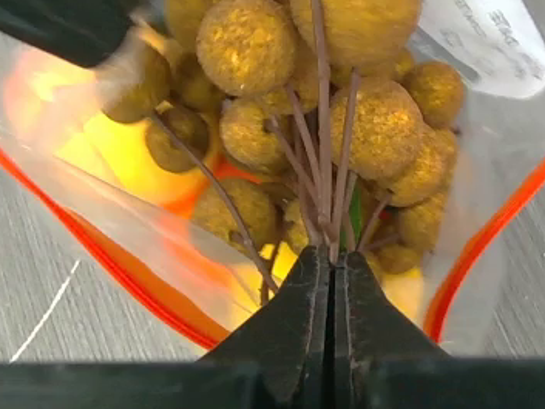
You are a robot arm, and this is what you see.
### Now determine: point column 476, row 283 or point column 250, row 236, which is farther from the camera?
point column 476, row 283

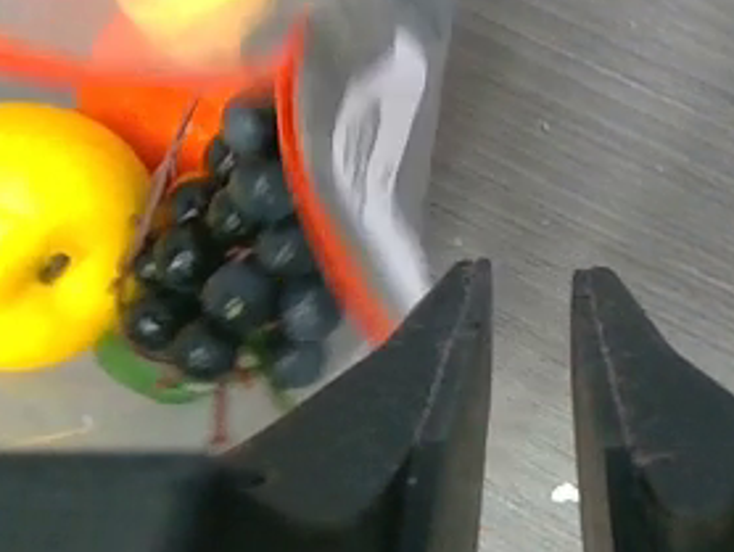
### Now determine: point column 286, row 252 or point column 550, row 397, which is farther from the camera?
point column 550, row 397

